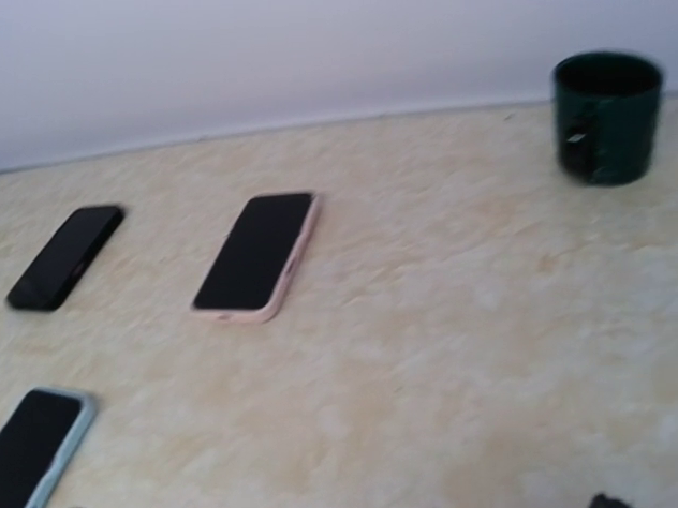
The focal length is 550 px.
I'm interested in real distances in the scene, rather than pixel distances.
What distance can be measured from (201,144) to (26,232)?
0.242 m

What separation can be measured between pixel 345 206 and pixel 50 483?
0.326 m

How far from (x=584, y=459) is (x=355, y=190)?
31.3 cm

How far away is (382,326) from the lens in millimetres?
379

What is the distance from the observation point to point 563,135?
0.421 meters

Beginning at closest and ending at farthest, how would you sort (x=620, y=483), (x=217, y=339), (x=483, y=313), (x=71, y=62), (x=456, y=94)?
(x=620, y=483) < (x=483, y=313) < (x=217, y=339) < (x=456, y=94) < (x=71, y=62)

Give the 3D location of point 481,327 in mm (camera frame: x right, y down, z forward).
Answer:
(95, 49, 357)

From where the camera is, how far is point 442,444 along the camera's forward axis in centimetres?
30.2

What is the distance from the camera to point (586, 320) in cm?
33.9

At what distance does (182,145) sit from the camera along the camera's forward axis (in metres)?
0.672

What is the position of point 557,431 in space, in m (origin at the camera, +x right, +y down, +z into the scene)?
(0.124, 0.100, 0.290)

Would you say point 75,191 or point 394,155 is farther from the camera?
point 75,191

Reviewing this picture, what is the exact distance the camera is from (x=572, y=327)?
33.9 centimetres

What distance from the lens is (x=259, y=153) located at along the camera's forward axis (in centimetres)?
60.3

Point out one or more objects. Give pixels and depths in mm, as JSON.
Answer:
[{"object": "dark green cup", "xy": [606, 118], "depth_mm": 378}]

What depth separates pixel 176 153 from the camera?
0.658 m

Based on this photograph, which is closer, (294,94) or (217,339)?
(217,339)

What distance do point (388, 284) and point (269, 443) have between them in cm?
14.7
